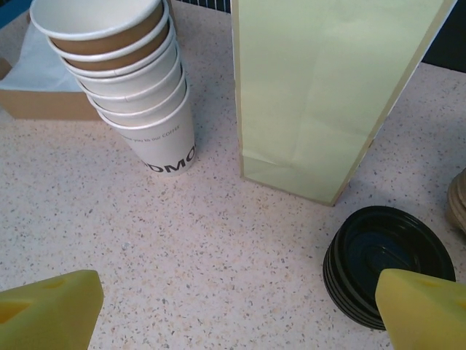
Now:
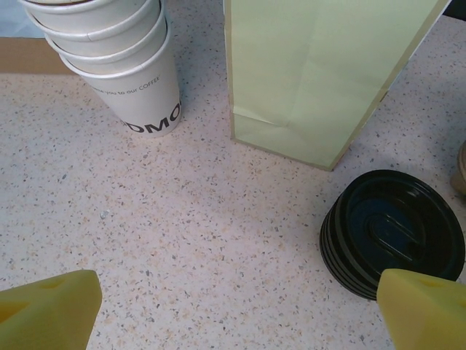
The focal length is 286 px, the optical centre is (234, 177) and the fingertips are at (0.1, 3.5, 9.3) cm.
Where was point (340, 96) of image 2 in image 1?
[334, 143]
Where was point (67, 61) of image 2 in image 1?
[103, 116]
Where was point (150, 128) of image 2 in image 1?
[169, 168]
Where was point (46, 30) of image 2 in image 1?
[90, 94]
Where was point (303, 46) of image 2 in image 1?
[300, 103]
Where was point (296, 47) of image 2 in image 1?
[295, 104]
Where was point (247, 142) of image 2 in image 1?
[255, 180]
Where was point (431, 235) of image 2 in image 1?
[424, 265]
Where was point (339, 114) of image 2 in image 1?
[335, 158]
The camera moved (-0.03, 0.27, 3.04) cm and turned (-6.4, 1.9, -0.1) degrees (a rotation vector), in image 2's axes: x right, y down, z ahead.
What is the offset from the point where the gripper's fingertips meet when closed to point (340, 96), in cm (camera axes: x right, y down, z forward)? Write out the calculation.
In image 1: (334, 143)
Lens distortion: small
With the camera's turn undone = (334, 143) rotated by (6.4, -1.9, 0.1) degrees = (325, 111)
Parallax in x = 325 - 340 = -15 px
Pixels from centre = 325 - 234 = 91 px
Depth = (focal length · move right - pixels from centre · move ahead) / parallax = (286 · (-0.03) - 91 · 3.04) / (-15) = (-8.58 - 276.64) / (-15) = -285.22 / (-15) = 19.0 cm
Right of the camera ≈ 7.2 cm
Down from the camera ≈ -5.5 cm
From the fingertips = (right, down, depth) - fingertips = (7.2, -5.5, 19.0) - (0.1, 3.5, 9.3) = (7.1, -9.0, 9.7) cm
Between the fingers? no
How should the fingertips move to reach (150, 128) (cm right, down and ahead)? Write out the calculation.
In image 1: (169, 168)
Lens distortion: small
With the camera's turn undone = (169, 168) rotated by (6.4, -1.9, 0.1) degrees = (158, 135)
Parallax in x = 158 - 150 = 8 px, too small to triangulate
Depth ≈ 28.5 cm
Right of the camera = (x - centre x) · depth / focal length = (150 - 234) · 28.5 / 286 = -8.4 cm
Down from the camera = (y - centre y) · depth / focal length = (128 - 177) · 28.5 / 286 = -4.9 cm
From the fingertips = (right, down, depth) - fingertips = (-8.4, -4.9, 28.5) - (0.1, 3.5, 9.3) = (-8.5, -8.4, 19.2) cm
Between the fingers? no
